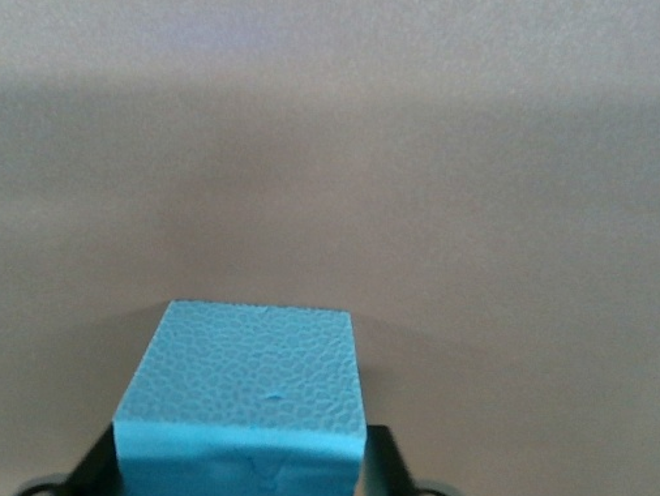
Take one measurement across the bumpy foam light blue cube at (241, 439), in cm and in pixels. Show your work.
Physical size ≈ 5.8 cm
Edges: (115, 439), (364, 439)
Apparent size = 364 - 115 = 249 px
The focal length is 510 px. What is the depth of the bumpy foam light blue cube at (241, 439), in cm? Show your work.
Distance from the camera = focal length × physical size / apparent size = 510 × 5.8 / 249 = 11.9 cm
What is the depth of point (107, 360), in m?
0.18
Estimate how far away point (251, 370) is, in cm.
13.3
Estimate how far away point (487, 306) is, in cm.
16.1
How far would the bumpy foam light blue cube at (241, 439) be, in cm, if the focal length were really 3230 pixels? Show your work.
Distance from the camera = focal length × physical size / apparent size = 3230 × 5.8 / 249 = 75.2 cm
